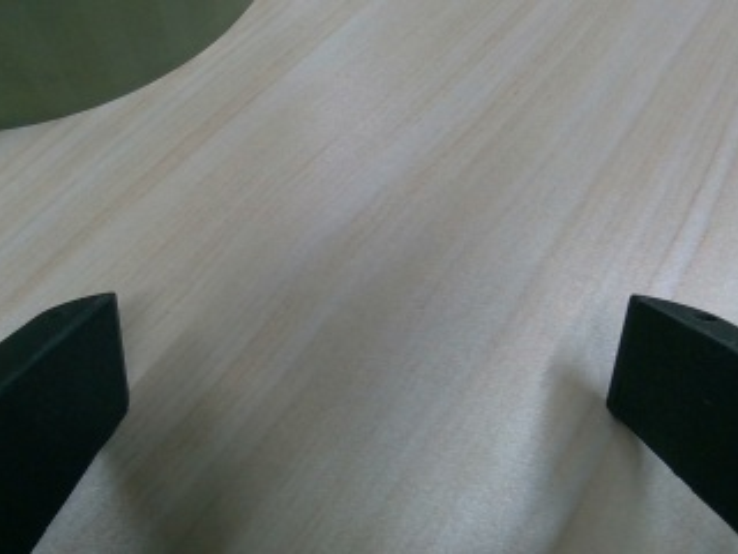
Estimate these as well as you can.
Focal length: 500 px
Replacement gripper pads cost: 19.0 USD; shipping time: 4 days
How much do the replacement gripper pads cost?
The replacement gripper pads cost 19.0 USD.

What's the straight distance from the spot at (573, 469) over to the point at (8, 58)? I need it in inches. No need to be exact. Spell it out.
six inches

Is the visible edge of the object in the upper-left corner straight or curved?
Curved

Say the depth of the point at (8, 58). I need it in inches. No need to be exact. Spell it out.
four inches

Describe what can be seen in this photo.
A pale surface with a streaky wood-grain pattern fills most of the view. Two dark gripper fingers reach in from the lower left and lower right, with empty space between them. Part of a green object with a curved edge shows in the top-left corner.

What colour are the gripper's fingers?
Black

